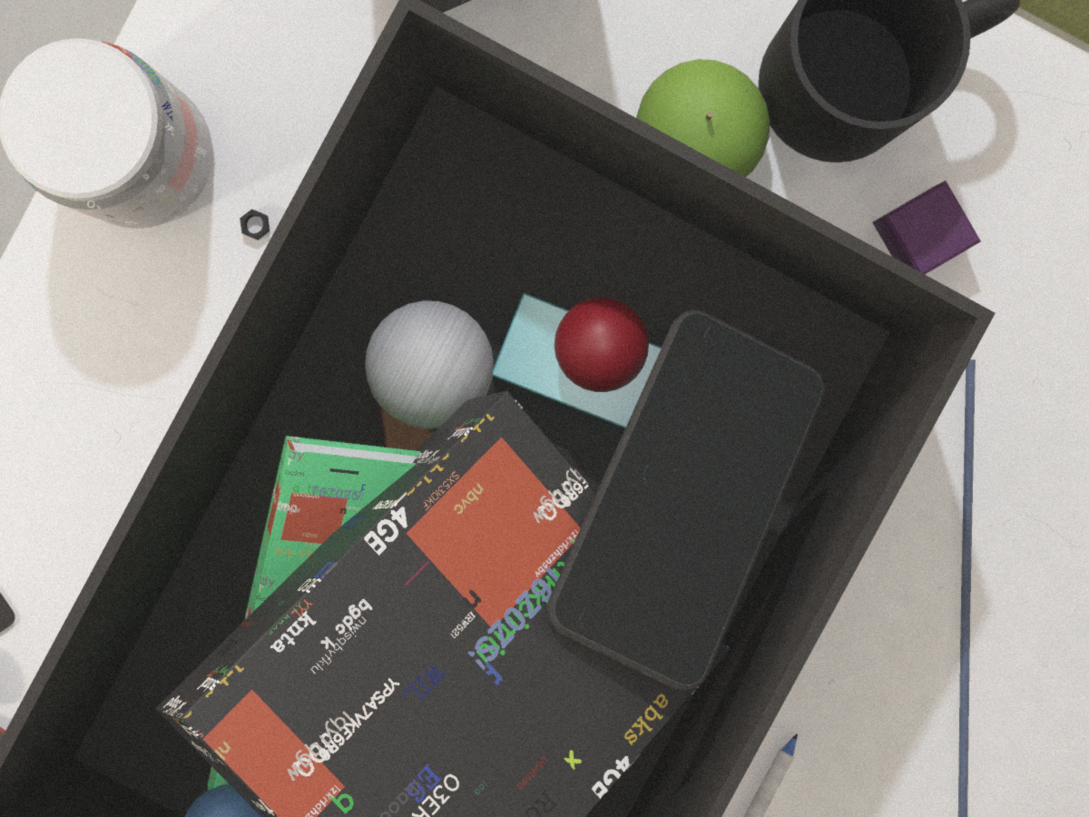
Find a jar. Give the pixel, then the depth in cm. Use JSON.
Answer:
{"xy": [104, 133], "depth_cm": 71.9}

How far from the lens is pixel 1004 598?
32.91 inches

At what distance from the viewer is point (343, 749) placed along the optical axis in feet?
2.115

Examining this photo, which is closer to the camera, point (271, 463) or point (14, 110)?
point (14, 110)

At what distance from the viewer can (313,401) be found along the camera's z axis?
32.73 inches

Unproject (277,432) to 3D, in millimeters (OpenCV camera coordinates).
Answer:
(-129, 12, 831)

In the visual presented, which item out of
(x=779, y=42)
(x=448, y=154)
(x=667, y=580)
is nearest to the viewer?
(x=667, y=580)

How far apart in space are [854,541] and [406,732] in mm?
188

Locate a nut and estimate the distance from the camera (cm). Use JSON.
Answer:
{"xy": [245, 221], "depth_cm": 82.7}

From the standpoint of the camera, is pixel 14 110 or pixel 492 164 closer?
pixel 14 110

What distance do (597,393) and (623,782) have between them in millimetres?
192

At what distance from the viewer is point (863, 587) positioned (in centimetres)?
83.6

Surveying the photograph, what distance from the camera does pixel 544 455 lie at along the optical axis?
0.688 metres

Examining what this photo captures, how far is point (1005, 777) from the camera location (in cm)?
83.7

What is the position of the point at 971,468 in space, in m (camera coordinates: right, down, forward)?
(0.206, 0.029, 0.831)

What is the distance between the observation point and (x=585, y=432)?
83.2 cm

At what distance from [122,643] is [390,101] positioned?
279 mm

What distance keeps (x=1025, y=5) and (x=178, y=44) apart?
1.116 m

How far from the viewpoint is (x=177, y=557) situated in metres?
0.820
